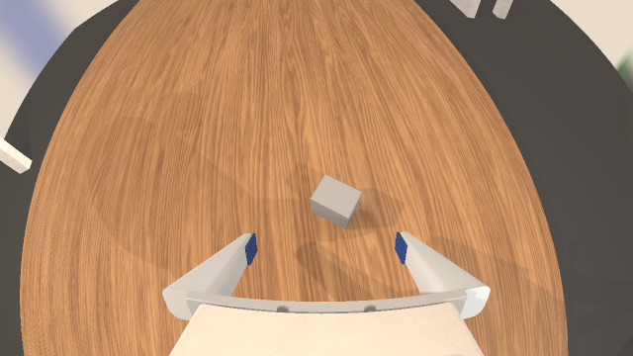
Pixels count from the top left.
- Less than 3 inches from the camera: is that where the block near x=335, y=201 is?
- Nope
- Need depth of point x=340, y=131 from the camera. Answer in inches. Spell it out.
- Nine inches
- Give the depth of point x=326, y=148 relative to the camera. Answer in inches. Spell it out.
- Nine inches
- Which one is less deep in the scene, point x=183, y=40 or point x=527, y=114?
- Point x=183, y=40
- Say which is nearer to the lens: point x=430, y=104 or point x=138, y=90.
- Point x=430, y=104
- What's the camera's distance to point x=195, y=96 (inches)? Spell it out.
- Eleven inches
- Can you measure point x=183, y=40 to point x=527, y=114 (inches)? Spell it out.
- Sixty inches
